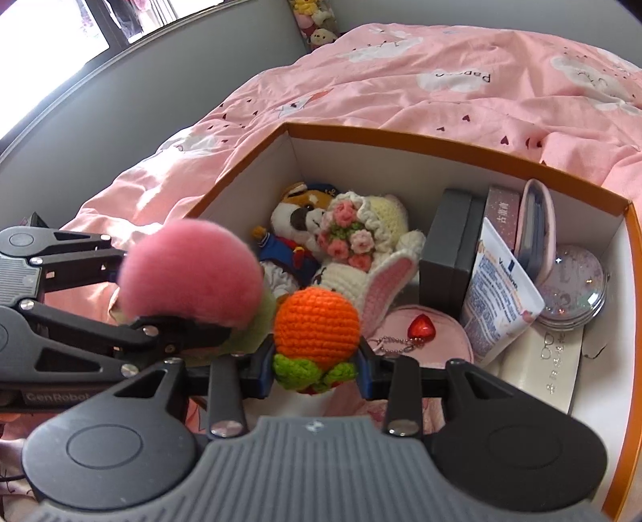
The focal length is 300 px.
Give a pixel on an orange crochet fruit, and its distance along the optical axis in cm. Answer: [317, 327], 11.6 centimeters
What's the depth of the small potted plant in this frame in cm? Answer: No small potted plant visible
